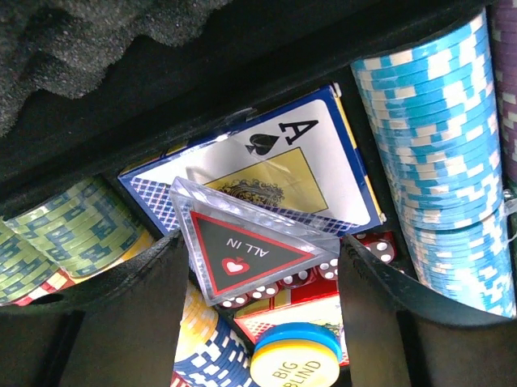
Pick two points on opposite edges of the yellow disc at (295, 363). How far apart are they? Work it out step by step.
Physical span: about 4.8 cm
Edges: (251, 363), (338, 363)
Span in pixels = 338 - 251 = 87 px
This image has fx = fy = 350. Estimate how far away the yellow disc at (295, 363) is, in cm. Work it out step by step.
Distance = focal length * physical span / span in pixels = 350 * 4.8 / 87 = 19.3 cm
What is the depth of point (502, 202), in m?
0.128
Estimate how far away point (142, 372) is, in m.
0.090
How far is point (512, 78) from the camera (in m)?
0.107
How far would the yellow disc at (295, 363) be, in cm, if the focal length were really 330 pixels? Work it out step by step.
Distance = focal length * physical span / span in pixels = 330 * 4.8 / 87 = 18.2 cm
